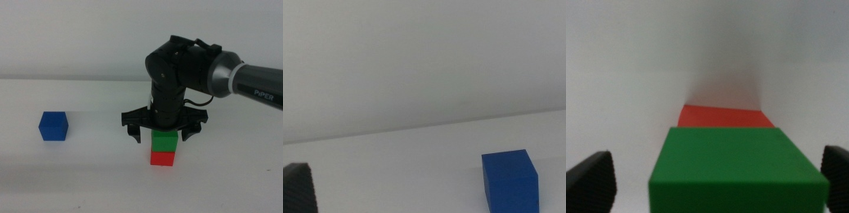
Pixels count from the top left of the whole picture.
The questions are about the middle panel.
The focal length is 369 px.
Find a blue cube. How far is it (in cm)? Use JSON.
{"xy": [510, 183], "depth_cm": 37.1}
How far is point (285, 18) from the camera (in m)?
0.56
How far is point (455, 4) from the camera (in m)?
0.57
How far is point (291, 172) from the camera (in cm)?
10.6
